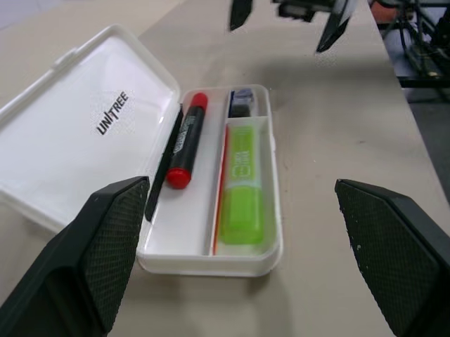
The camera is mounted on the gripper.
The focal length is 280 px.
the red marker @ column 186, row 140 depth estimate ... 22.6 centimetres
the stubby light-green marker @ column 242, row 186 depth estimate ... 18.4 centimetres
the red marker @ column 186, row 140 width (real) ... 1.7 centimetres
